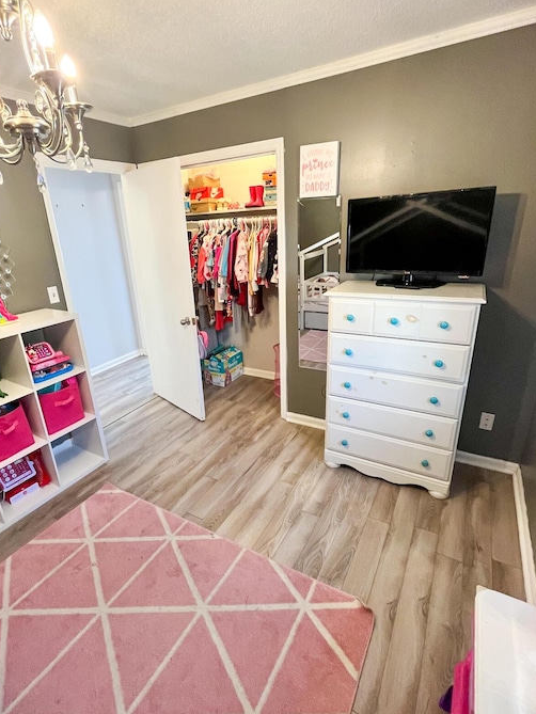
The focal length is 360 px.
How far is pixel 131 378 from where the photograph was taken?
386cm

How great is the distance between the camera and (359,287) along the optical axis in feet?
6.96

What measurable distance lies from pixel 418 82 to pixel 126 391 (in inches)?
128

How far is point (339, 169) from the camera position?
2.29 m

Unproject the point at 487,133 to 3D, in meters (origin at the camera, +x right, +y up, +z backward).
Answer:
(1.09, 1.12, -1.94)

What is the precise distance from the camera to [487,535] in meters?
1.92

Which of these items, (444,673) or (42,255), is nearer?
(444,673)

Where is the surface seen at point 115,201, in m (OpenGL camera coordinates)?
(-1.69, 1.72, -3.91)

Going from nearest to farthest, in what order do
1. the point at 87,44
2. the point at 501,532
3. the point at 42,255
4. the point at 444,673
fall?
the point at 444,673 → the point at 87,44 → the point at 501,532 → the point at 42,255

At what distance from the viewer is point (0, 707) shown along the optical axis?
3.92 ft

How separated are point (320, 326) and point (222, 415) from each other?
1.15 meters

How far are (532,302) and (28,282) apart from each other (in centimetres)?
299

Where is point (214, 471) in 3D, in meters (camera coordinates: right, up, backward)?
(-0.37, -0.76, -2.40)

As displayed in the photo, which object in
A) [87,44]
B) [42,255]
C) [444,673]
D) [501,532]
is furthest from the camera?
[42,255]

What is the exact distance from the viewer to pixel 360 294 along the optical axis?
1979mm

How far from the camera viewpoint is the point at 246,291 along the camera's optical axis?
11.3 feet

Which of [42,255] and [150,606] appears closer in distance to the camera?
[150,606]

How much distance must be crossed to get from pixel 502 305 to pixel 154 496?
89.6 inches

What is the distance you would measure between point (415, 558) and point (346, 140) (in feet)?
7.56

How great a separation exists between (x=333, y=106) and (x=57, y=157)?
6.61 ft

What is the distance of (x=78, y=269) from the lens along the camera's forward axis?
365 centimetres

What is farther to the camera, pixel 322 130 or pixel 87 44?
pixel 322 130

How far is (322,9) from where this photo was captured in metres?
1.54
